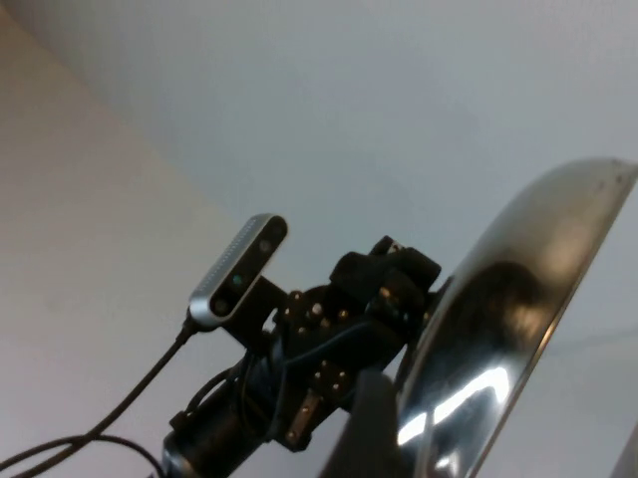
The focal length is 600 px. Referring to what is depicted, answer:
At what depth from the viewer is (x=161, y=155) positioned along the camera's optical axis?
1.637 metres

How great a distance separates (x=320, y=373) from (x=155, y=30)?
1.267 metres

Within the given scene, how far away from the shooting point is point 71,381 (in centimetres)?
131.1

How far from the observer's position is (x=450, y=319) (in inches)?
9.44

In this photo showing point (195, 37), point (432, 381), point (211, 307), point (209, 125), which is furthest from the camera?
point (209, 125)

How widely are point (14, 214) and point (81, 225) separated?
0.529 ft

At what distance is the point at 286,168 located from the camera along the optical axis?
133.6cm

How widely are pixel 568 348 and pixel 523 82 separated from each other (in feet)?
1.821

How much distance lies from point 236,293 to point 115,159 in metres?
1.343

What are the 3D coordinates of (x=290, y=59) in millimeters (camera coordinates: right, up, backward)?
(-49, 354, -1110)

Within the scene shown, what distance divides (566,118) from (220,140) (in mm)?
883

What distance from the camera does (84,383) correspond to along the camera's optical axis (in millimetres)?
1313

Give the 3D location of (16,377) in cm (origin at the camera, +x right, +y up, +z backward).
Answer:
(-64.2, -26.8, -130.3)

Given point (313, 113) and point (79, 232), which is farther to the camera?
point (79, 232)

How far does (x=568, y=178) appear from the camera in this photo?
25.6 cm

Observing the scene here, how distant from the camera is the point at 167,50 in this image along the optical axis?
1.395 meters

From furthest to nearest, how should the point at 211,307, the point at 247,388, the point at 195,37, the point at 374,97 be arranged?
the point at 195,37 > the point at 374,97 > the point at 247,388 > the point at 211,307

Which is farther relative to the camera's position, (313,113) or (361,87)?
(313,113)

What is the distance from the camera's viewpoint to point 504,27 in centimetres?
78.5

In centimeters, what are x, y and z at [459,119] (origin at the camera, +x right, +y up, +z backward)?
(21.5, 20.3, -92.2)

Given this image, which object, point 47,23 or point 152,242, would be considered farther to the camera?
point 47,23

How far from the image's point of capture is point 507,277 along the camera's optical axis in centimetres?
23.0
